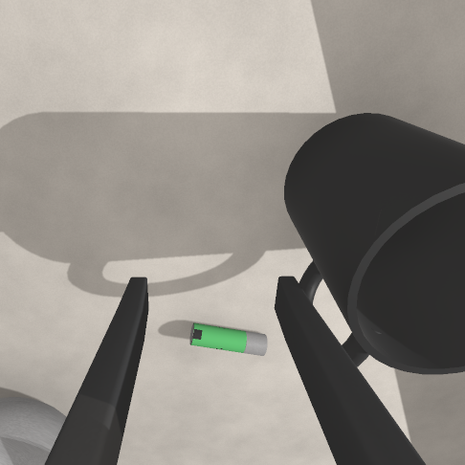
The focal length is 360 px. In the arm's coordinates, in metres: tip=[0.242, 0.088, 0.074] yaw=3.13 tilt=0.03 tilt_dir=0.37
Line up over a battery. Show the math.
Battery: at (229, 340)
Spot straight below the gripper: (206, 206)
Offset right in the image: about 0.016 m
Offset up in the image: about -0.089 m
Image right, in the arm's axes = (cos(yaw), sin(yaw)) = (cos(3.13), sin(3.13)) = (-1.000, 0.012)
Image up, in the arm's axes = (-sin(yaw), cos(yaw)) = (-0.012, -1.000)
Move = offset right * image right + offset up * image up = 0.016 * (-1.000, 0.012) + (-0.089) * (-0.012, -1.000) = (-0.015, 0.089) m
New position = tip + move = (0.242, 0.088) + (-0.015, 0.089) = (0.227, 0.177) m
Distance to move = sqrt((-0.015)^2 + 0.089^2) = 0.090 m
Already lined up (within 0.02 m)? 0.090 >= 0.02, so no
